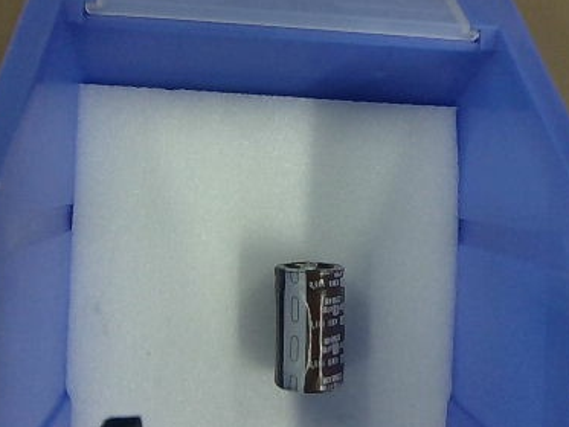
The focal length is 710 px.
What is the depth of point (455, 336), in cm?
33.3
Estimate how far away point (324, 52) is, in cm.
29.0
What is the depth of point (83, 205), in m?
0.315
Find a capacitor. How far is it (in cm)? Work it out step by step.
Position in the image: (308, 288)
Edges: (309, 261), (309, 392)
Size in pixels = 392 − 261 = 131 px
Physical size ≈ 5.5 cm
Distance = focal length × physical size ÷ size in pixels = 710 × 5.5 ÷ 131 = 29.8 cm
